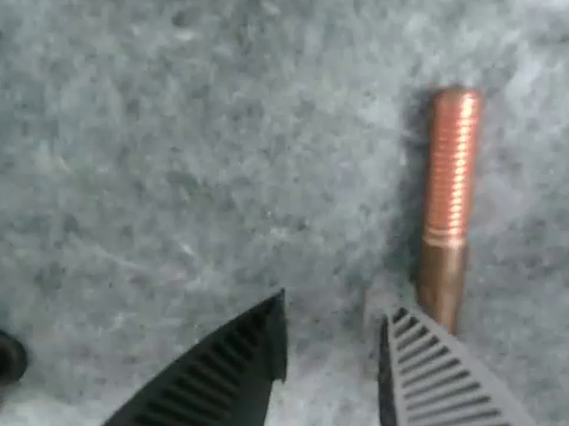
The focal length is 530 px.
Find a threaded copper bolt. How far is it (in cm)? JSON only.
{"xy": [455, 104], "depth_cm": 9.6}
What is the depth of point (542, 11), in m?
0.093
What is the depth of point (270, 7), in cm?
9.7
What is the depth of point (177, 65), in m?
0.103
